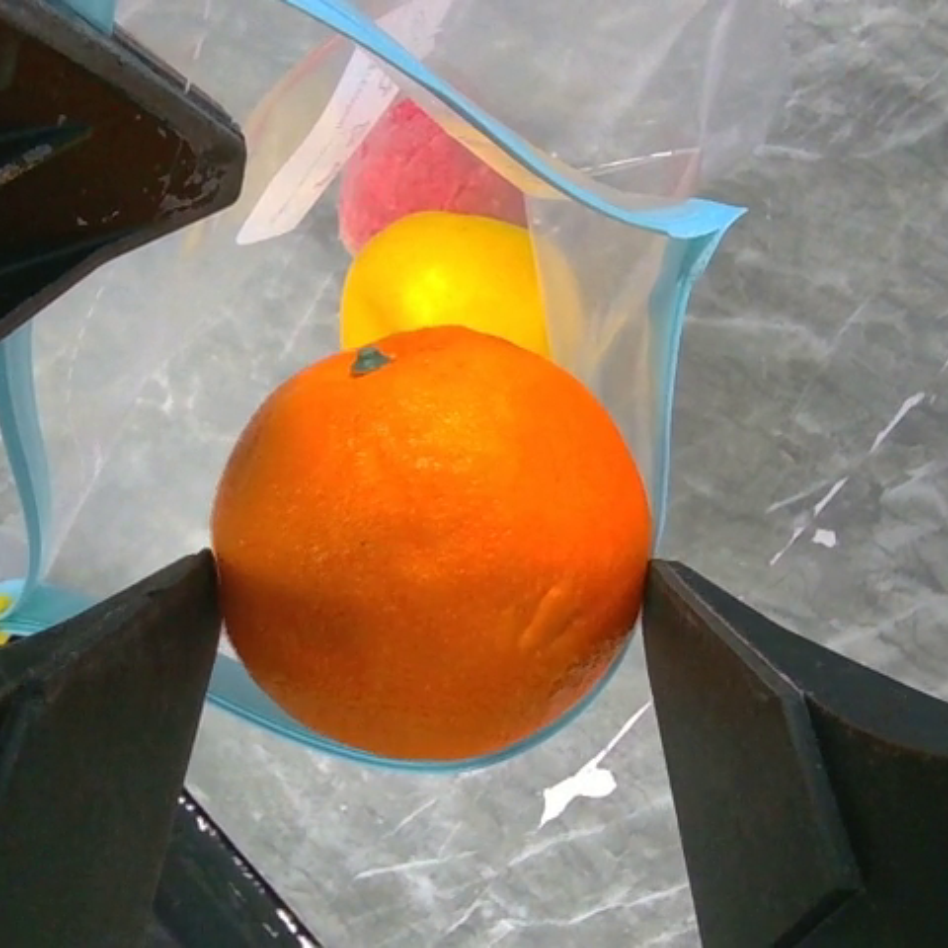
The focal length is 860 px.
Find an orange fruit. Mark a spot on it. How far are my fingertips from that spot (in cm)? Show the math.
Where the fingertips would meet: pixel (432, 578), depth ≈ 14.9 cm
Orange fruit: pixel (429, 508), depth ≈ 12.6 cm
Ahead = object depth - fingertip depth = 12.6 - 14.9 = -2.3 cm
Right of the fingertips ≈ 0.0 cm
Down from the fingertips ≈ -1.3 cm
Distance = √(ahead² + right² + down²) = √((-2.3)² + 0.0² + (-1.3)²) = 2.6 cm
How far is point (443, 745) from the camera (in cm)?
13.4
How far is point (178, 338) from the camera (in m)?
0.40
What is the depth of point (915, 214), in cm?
31.7
